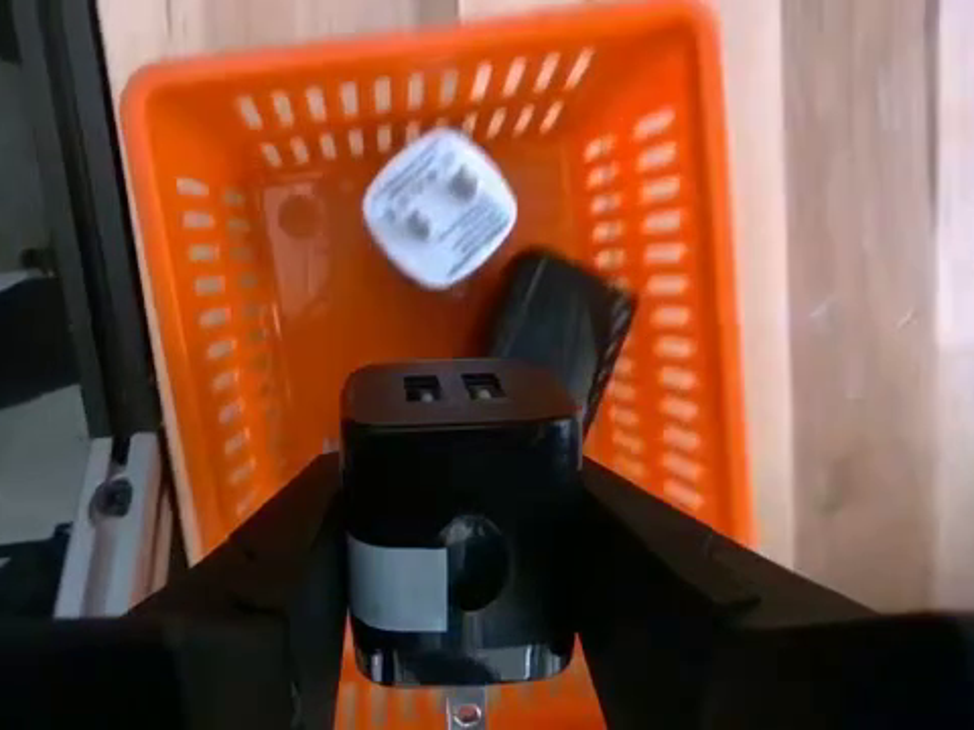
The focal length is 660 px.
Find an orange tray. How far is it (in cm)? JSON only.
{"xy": [262, 130], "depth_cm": 15.0}
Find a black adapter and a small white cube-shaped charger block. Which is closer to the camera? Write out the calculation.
Black adapter: at (461, 428), depth ≈ 8.4 cm
Small white cube-shaped charger block: at (439, 205), depth ≈ 14.7 cm
Comparison: 8.4 < 14.7
Closer: black adapter
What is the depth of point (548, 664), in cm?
8.9
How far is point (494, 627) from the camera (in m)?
0.09
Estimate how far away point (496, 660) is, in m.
0.09
